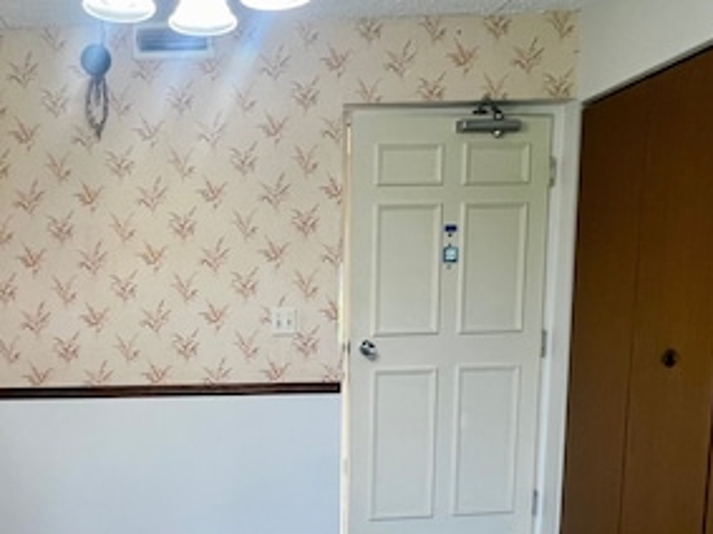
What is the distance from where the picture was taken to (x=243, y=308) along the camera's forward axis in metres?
3.19

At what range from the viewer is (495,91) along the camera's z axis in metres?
3.51

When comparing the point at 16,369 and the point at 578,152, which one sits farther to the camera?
the point at 578,152

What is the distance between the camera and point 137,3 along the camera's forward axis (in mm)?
1761

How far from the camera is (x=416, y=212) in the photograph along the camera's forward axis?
3427 mm

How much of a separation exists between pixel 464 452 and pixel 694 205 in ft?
4.49

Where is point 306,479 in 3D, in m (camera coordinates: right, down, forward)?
(-0.23, 0.99, 3.22)

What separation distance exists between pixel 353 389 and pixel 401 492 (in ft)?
1.81

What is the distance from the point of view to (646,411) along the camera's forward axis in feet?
9.67

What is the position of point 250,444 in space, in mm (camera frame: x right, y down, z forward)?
(-484, 818, 3161)

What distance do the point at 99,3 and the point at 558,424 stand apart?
8.89 ft

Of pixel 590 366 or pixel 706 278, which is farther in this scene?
pixel 590 366

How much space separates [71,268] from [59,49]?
927mm

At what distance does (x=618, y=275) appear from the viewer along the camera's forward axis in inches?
126

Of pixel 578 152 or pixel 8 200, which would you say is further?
pixel 578 152

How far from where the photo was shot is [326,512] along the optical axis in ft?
10.6

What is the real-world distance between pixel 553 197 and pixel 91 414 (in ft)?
7.59

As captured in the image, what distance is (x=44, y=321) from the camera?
2.96 meters

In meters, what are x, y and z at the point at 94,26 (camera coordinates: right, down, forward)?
(-1.13, -1.02, 3.07)

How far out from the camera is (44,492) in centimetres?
290

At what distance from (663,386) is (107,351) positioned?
220 centimetres
